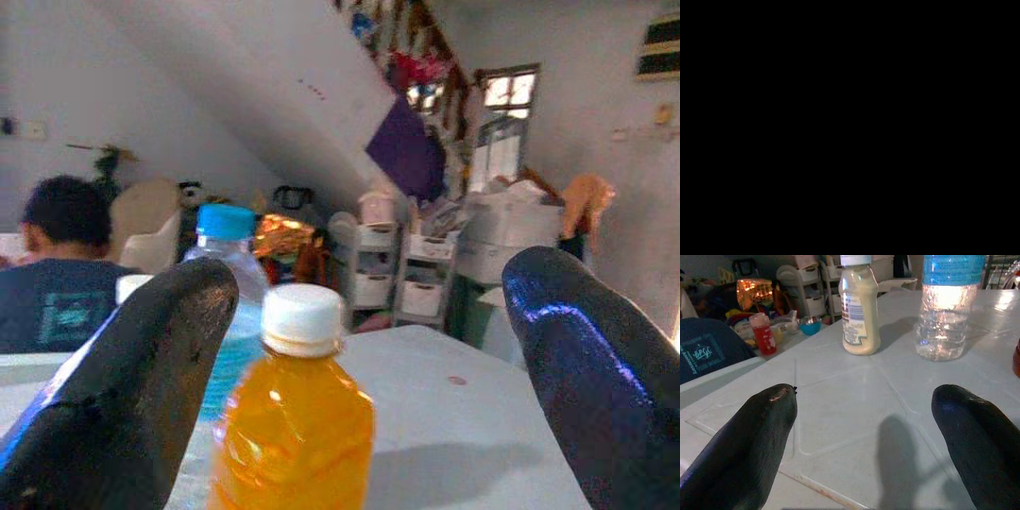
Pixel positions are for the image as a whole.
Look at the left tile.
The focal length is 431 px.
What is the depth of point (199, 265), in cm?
8.9
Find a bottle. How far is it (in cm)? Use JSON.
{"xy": [292, 426], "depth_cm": 14.6}
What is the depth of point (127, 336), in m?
0.06
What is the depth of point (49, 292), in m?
0.84
